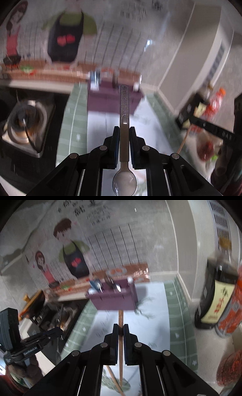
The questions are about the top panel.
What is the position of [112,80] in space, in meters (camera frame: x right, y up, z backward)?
(-0.030, 0.066, -0.364)

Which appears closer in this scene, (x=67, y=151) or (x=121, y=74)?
(x=67, y=151)

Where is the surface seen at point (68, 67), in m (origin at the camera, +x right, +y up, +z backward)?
(-0.249, 0.145, -0.399)

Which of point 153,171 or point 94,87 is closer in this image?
point 153,171

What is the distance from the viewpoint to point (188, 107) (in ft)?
1.170

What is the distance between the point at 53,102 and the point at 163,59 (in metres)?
0.539

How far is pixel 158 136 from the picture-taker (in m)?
0.344

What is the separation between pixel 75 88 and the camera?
41.0cm

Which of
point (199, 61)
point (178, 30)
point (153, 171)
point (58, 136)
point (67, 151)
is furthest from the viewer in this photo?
point (178, 30)

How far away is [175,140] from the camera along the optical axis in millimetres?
341

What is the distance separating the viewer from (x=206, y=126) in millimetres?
131

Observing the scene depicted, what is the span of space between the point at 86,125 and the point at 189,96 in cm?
44.6

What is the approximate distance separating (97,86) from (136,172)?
0.291m

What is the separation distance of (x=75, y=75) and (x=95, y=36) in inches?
8.08

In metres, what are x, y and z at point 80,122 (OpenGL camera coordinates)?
(-0.132, -0.078, -0.292)

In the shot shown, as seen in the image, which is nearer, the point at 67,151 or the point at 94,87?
the point at 67,151

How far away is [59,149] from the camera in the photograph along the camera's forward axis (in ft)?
0.630

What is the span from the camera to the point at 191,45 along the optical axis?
0.327 metres

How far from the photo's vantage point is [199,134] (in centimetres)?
39.0

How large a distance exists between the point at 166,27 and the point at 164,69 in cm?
24.1

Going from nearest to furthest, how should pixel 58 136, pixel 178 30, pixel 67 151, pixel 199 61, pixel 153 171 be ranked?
pixel 153 171 < pixel 67 151 < pixel 58 136 < pixel 199 61 < pixel 178 30

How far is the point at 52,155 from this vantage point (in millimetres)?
172

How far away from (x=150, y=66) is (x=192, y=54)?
0.766ft
